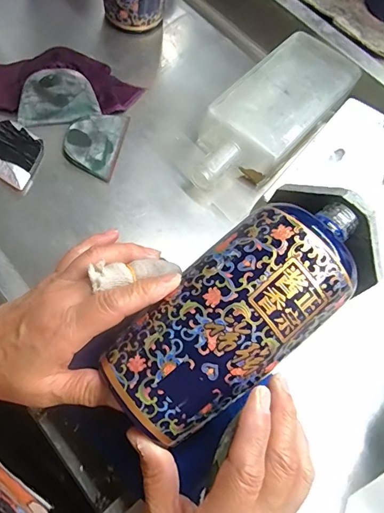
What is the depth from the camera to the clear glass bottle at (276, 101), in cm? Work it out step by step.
Edge pixels: (331, 48), (195, 186)
Actual span across the line of sight: about 20.7 cm
Span in pixels = sqrt((331 - 195)^2 + (186 - 48)^2) = 194 px
Focal length: about 400 px
Depth = focal length * actual span / span in pixels = 400 * 20.7 / 194 = 42.7 cm
